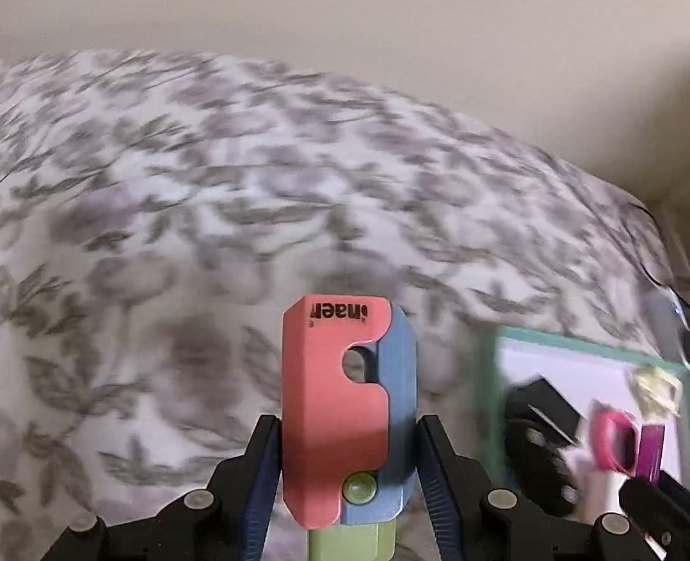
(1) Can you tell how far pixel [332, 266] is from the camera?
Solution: 288 mm
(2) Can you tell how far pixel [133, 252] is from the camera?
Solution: 256 mm
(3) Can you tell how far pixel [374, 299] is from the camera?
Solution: 117 mm
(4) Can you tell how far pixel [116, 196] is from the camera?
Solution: 275 mm
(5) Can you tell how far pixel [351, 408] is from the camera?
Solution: 107 mm
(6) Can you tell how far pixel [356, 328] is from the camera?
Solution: 113 mm
